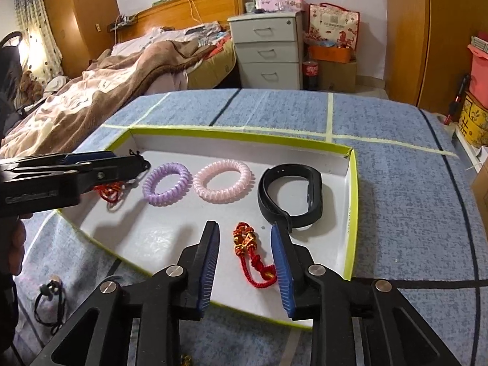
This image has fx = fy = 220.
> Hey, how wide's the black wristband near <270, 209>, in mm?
50
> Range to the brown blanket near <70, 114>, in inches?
25.6
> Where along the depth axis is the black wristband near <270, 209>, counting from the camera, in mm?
167
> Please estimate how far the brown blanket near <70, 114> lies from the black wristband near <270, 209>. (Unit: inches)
34.5
